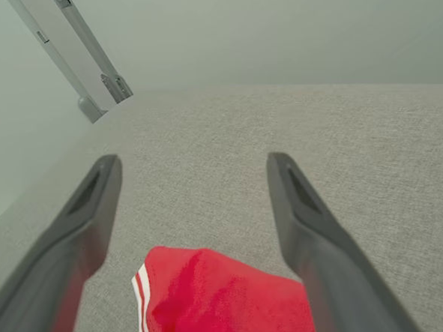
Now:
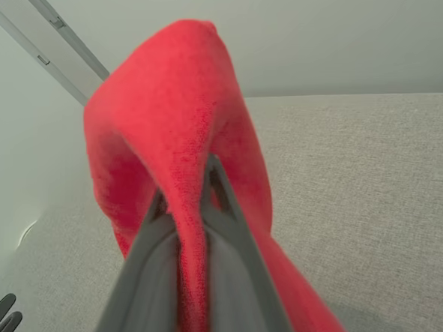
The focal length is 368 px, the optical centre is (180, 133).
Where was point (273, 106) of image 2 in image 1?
[313, 89]
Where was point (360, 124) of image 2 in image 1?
[435, 106]
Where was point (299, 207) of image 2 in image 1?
[365, 193]
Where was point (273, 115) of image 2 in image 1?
[318, 97]
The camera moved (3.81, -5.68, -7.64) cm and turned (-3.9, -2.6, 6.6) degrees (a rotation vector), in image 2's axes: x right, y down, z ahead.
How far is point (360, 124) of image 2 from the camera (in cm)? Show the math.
Same point in image 1: (435, 106)
Lens distortion: small
With the camera's turn undone = (435, 106) rotated by (3.9, 2.6, -6.6) degrees = (457, 48)
Parallax in x = 457 - 360 = 97 px
Pixels from centre = 457 - 180 = 277 px
Depth = (focal length * move right - pixels from centre * move ahead) / parallax = (368 * 3.81 - 277 * (-7.64)) / 97 = (1402.08 - (-2116.28)) / 97 = 3518.36 / 97 = 36.3 cm
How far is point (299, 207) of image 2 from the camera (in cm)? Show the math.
Same point in image 1: (365, 193)
Lens distortion: small
With the camera's turn undone = (365, 193) rotated by (3.9, 2.6, -6.6) degrees = (389, 146)
Parallax in x = 389 - 299 = 90 px
Pixels from centre = 389 - 180 = 209 px
Depth = (focal length * move right - pixels from centre * move ahead) / parallax = (368 * 3.81 - 209 * (-7.64)) / 90 = (1402.08 - (-1596.76)) / 90 = 2998.84 / 90 = 33.3 cm
